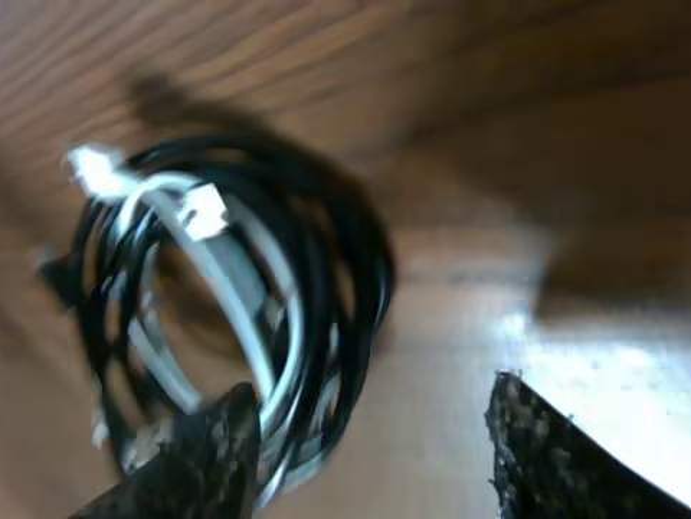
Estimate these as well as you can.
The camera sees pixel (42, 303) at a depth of 0.239 m.
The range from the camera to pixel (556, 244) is 0.098 m.
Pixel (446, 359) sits 0.123 m from the camera.
